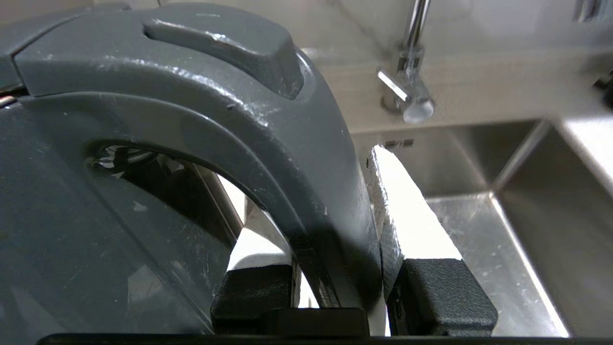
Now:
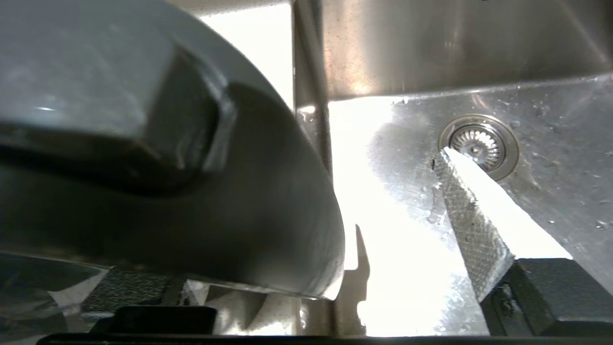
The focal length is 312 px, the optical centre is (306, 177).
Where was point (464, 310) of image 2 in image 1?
out of view
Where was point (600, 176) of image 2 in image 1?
[488, 273]
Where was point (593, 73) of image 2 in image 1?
[476, 192]
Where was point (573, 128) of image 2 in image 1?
[466, 234]
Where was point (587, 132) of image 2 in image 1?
[476, 237]
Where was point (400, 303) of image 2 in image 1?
out of view
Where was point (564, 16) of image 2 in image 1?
[441, 159]
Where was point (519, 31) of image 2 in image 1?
[414, 166]
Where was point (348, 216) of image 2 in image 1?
hidden
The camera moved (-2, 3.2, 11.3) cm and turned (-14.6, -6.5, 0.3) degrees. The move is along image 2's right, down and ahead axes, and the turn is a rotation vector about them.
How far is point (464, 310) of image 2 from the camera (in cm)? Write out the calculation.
Match in image 1: out of view, so can't triangulate
Depth: about 40.3 cm
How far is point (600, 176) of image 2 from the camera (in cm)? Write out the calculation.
Match in image 1: (488, 273)
Lens distortion: small
Without the rotation = (488, 273) rotated by (14.6, 6.5, -0.3) degrees = (529, 193)
Parallax in x = 529 - 600 = -71 px
Pixels from centre = 529 - 306 = 223 px
Depth = (focal length * move right - pixels from centre * move ahead) / parallax = (312 * (-2) - 223 * 11.3) / (-71) = (-624 - 2519.9) / (-71) = -3143.9 / (-71) = 44.3 cm
